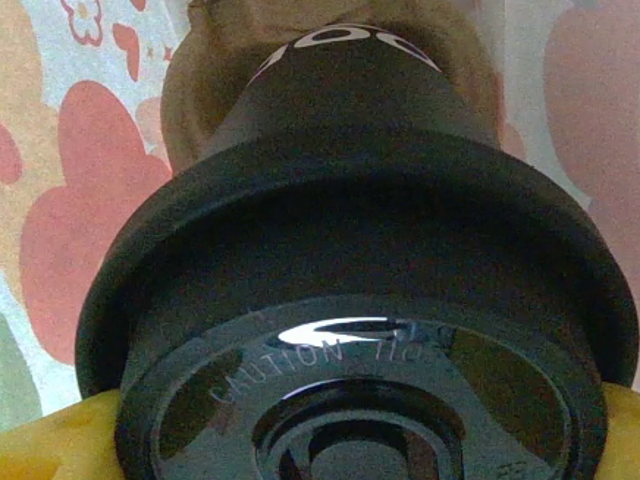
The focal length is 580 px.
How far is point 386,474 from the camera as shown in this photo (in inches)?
3.10

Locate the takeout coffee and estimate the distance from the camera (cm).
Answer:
[357,339], 6.8 cm

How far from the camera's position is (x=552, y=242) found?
75 mm

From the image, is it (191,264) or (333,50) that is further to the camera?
(333,50)

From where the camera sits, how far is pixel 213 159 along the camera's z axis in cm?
7.5

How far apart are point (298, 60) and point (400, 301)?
73 millimetres

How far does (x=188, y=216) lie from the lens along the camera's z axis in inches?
2.86

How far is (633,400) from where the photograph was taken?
0.084 meters

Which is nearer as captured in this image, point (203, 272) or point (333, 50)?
point (203, 272)

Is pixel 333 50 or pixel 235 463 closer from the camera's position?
pixel 235 463

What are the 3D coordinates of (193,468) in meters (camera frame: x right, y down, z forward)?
(-0.017, 0.031, 0.081)

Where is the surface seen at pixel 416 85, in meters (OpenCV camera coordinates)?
(0.018, -0.029, 0.104)

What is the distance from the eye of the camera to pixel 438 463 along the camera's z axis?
0.077 metres

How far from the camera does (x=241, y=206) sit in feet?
0.236

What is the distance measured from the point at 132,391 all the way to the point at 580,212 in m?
0.062

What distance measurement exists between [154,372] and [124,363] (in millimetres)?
22

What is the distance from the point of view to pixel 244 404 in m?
0.074
